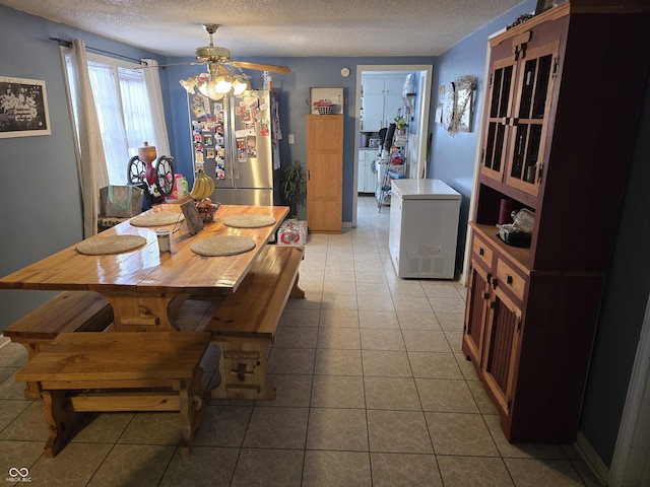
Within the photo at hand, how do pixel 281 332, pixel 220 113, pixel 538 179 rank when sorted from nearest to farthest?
pixel 538 179 < pixel 281 332 < pixel 220 113

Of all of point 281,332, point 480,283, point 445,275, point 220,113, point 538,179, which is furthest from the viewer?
point 220,113

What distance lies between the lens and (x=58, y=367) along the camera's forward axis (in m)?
1.88

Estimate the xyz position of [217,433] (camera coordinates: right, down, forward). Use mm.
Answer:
(-533, 948, 2115)

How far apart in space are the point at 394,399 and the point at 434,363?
477mm

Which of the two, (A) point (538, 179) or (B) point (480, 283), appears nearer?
(A) point (538, 179)

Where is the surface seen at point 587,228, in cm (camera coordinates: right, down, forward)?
(107, -6, 174)

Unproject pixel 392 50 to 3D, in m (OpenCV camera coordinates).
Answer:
(0.77, -2.21, 4.86)

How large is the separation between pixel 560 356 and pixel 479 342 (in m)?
0.60

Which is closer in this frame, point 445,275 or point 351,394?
point 351,394

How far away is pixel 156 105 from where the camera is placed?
5.00 metres

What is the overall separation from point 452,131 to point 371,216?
2.60 m

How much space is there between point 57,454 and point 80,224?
7.33 ft

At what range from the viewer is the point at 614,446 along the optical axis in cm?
176

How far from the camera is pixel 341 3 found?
279cm

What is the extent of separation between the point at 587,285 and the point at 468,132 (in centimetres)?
229

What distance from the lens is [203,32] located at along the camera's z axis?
381cm

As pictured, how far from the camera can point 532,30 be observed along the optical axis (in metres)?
1.81

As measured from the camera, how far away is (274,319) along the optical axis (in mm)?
2346

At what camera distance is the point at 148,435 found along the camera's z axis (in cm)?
209

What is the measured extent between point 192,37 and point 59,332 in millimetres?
3015

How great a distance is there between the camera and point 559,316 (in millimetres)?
1864

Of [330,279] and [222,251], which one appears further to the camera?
[330,279]
